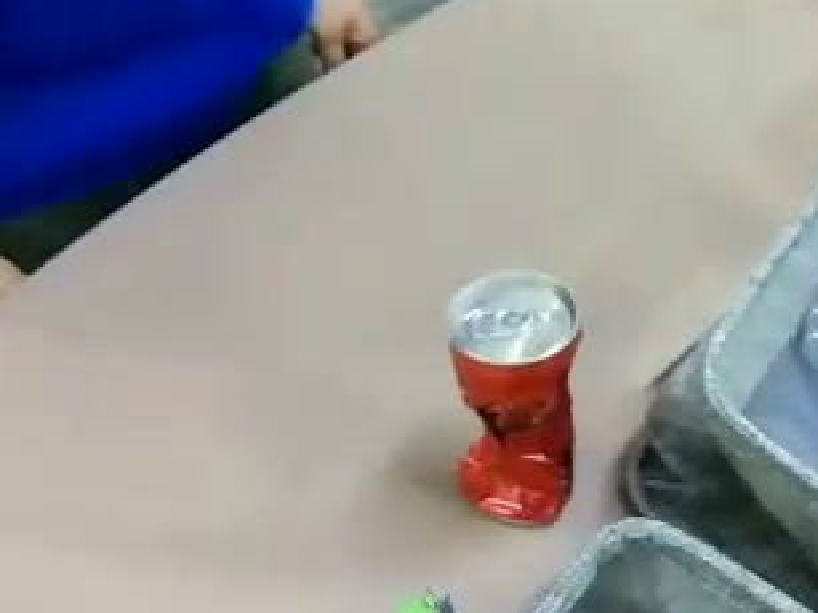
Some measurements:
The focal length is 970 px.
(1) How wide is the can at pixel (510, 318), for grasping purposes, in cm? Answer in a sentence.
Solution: The physical width of the can at pixel (510, 318) comes out to 4.2 centimetres.
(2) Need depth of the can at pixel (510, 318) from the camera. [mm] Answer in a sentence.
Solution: The distance between the lens and the can at pixel (510, 318) is 372 millimetres.
